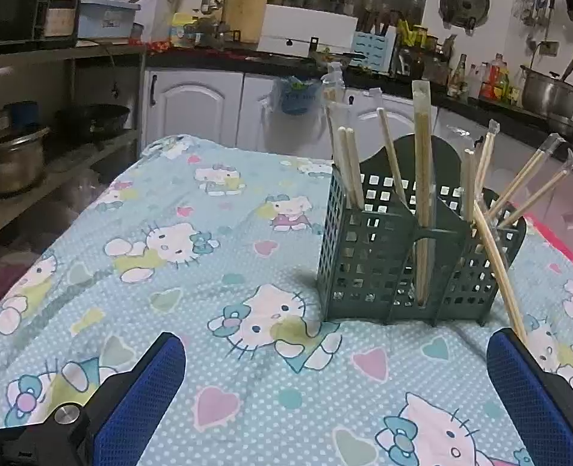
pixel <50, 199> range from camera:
102.4 cm
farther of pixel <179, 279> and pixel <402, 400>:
Pixel <179, 279>
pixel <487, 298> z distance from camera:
32.7 cm
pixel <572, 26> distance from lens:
113.6 cm
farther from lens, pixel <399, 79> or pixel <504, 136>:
Pixel <399, 79>
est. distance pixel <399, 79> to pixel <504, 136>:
92.1 cm
